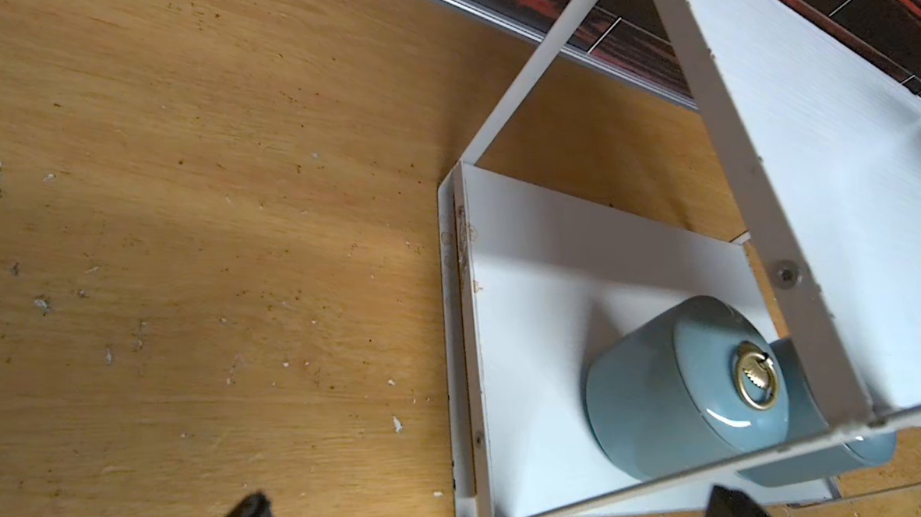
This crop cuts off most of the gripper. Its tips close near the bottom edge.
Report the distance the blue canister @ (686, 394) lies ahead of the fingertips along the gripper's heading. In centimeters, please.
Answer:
11.4 cm forward.
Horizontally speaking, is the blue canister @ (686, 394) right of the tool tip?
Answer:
yes
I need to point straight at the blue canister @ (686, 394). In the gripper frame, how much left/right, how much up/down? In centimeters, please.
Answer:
9.0 cm right; 8.3 cm down.
